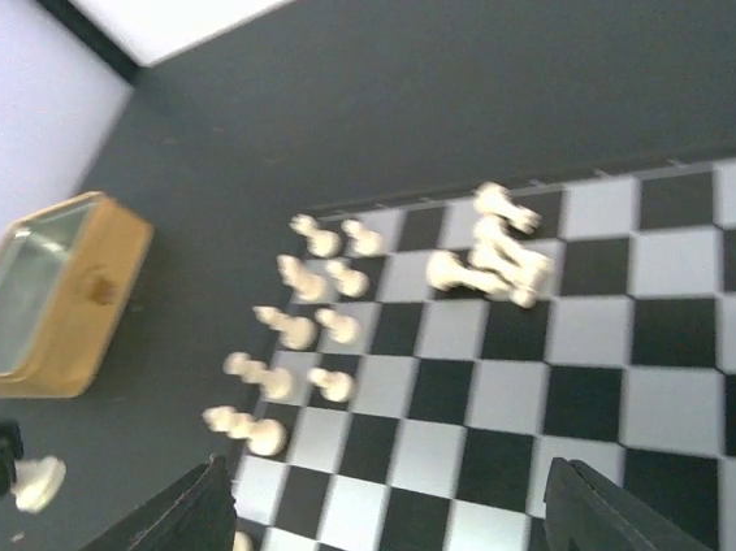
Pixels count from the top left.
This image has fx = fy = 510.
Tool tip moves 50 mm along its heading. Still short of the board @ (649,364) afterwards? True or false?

true

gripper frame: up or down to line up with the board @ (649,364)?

down

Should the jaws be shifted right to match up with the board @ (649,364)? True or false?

true

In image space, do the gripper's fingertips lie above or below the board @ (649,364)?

below

